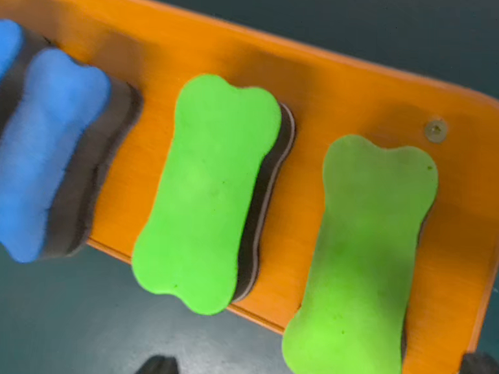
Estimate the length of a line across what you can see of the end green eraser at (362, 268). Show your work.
Real size ≈ 3.1 cm
Edge pixels: (312, 258), (413, 279)
Size in the image = √((413 - 312)² + (279 - 258)²) = 103 px
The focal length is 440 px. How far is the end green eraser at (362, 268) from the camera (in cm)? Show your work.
Distance from the camera = focal length · real size / size in the image = 440 · 3.1 / 103 = 13.2 cm
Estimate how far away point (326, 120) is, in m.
0.16
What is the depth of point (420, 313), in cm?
14.8
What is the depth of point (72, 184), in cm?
16.6
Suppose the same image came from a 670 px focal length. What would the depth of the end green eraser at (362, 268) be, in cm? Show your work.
Distance from the camera = focal length · real size / size in the image = 670 · 3.1 / 103 = 20.2 cm
